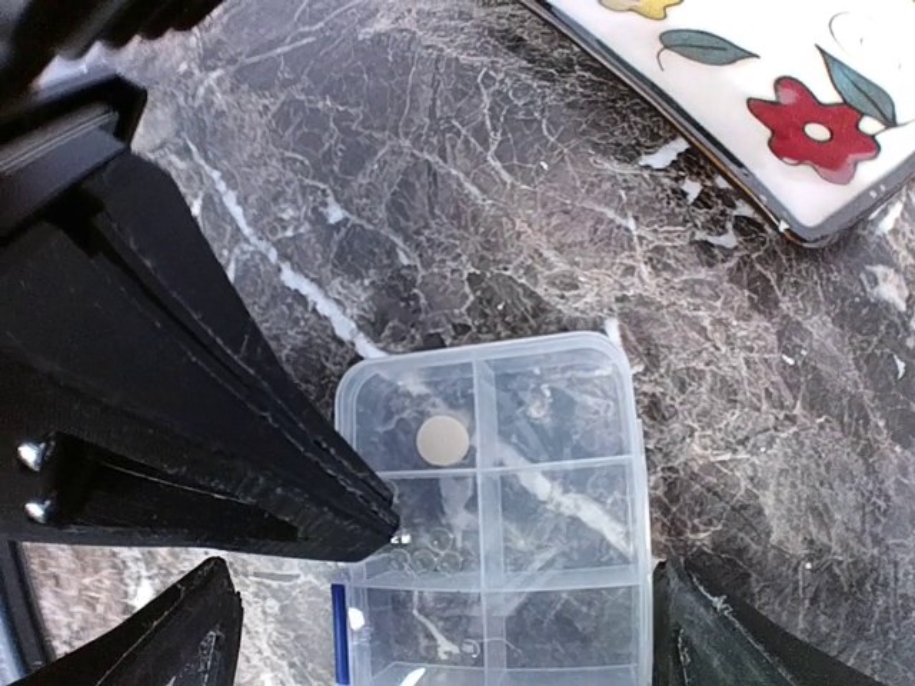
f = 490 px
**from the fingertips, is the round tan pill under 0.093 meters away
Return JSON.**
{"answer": true}

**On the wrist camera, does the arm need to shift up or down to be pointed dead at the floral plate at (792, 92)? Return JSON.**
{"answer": "up"}

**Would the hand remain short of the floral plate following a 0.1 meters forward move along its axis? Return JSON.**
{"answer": false}

